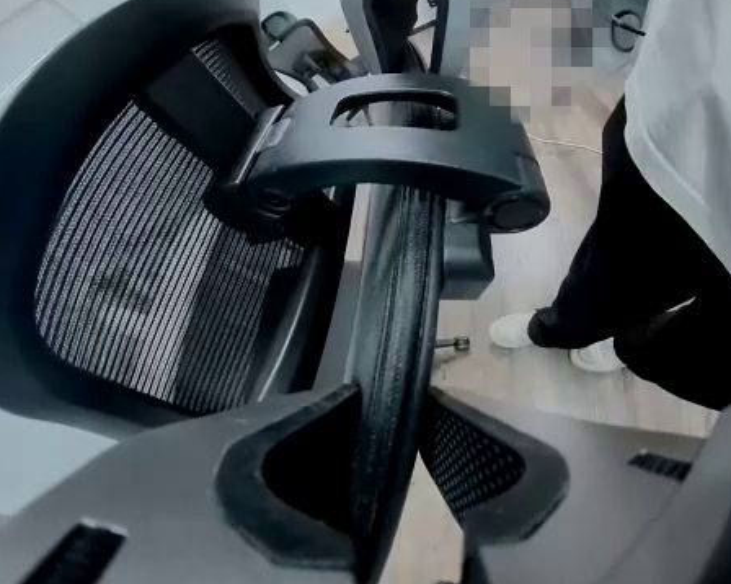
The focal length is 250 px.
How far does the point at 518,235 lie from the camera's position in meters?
0.819

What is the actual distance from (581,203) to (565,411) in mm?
755

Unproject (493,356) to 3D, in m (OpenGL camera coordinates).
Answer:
(0.421, -0.221, -0.745)

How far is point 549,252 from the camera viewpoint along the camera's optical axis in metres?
0.735

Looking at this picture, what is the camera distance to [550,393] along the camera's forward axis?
60.8 cm

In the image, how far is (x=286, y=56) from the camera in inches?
45.25

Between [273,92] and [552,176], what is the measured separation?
1.096m

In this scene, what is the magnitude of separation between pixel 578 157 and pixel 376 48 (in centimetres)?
114.8

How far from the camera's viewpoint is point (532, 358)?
673 millimetres

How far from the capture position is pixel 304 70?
1257 mm

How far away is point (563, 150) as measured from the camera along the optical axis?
0.781m

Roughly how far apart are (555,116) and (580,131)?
16.8cm

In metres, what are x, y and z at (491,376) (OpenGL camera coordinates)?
(0.407, -0.282, -0.727)

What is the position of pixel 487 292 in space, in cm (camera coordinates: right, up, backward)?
(43.7, -0.7, -82.4)

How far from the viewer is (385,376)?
0.273 feet

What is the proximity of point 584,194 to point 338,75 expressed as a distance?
160.4 centimetres

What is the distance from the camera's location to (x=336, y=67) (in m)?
1.236

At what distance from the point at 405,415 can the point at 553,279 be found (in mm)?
886
